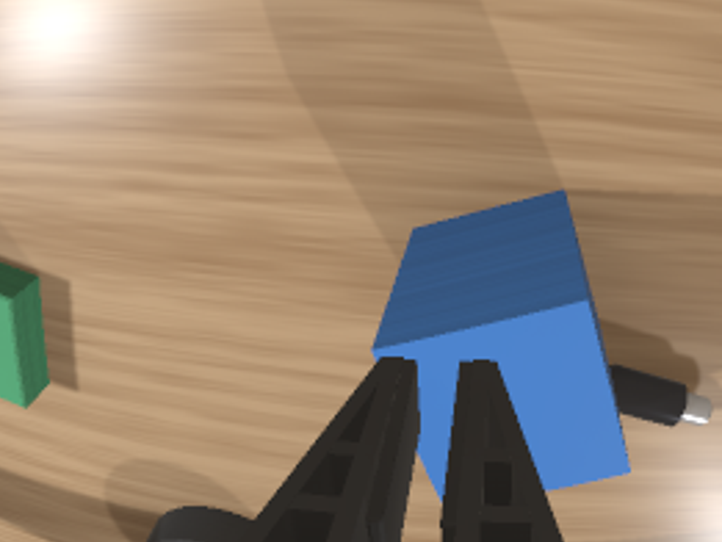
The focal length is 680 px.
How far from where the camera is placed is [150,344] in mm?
286

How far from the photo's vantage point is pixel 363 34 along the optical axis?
0.693ft

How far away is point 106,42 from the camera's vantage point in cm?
23.1

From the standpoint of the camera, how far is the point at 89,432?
32.2cm

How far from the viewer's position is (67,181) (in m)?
0.260

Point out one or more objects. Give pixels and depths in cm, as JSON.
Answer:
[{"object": "plug", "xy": [656, 399], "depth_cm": 23.0}, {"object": "block", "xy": [518, 319], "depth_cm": 15.7}]

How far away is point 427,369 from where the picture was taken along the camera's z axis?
0.552 ft

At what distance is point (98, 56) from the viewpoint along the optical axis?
0.768 feet
